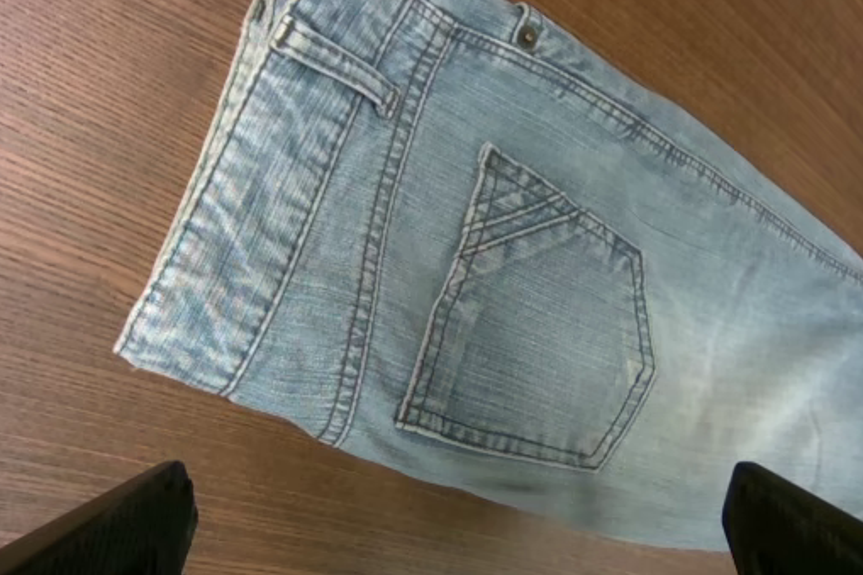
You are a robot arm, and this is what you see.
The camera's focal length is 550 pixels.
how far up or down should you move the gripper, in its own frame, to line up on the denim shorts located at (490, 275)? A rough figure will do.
The gripper should go 3 cm down.
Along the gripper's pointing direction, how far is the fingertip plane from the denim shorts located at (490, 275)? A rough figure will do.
About 16 cm, forward only.
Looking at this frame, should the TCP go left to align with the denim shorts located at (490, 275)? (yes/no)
No
